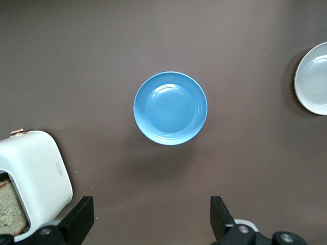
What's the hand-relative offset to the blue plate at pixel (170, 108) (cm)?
right 2.5, up 7.4, forward 39.4

